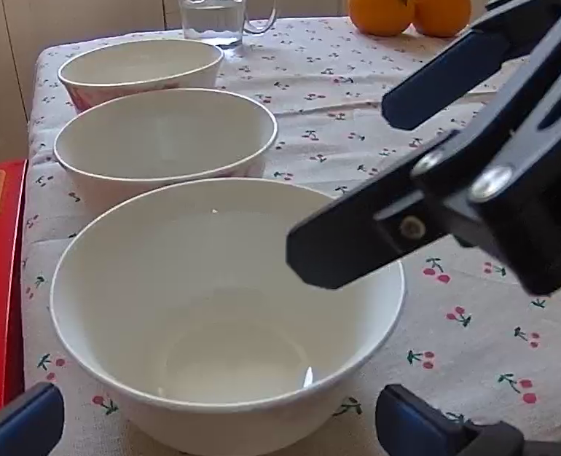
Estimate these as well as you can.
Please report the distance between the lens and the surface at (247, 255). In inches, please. ~8.2 inches.
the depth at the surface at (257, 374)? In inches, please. ~7.4 inches.
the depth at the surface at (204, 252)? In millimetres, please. ~206 millimetres.
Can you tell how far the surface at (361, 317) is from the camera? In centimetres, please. ~17.4 centimetres.
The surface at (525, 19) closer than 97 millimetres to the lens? No.
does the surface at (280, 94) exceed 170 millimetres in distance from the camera Yes.
